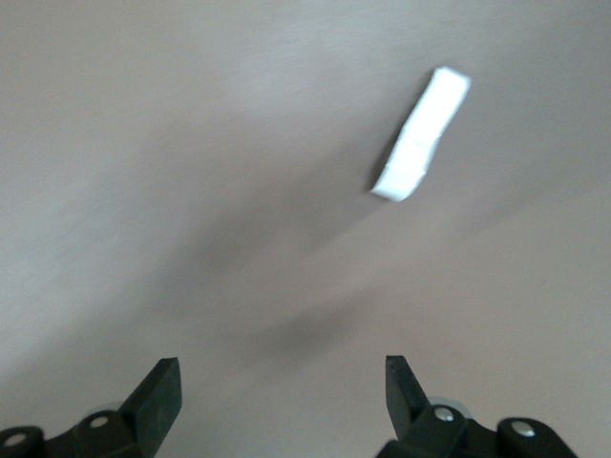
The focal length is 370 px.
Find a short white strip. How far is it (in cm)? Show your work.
Pixel: (422, 133)
Endpoints: (387, 200), (454, 70)
Size in the image = sqrt((454 - 387)^2 + (200 - 70)^2) = 146 px
True size ≈ 7.5 cm
Distance = focal length * true size / size in the image = 370 * 7.5 / 146 = 19.0 cm
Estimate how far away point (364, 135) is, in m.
0.204
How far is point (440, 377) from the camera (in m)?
0.257
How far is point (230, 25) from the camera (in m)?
0.184
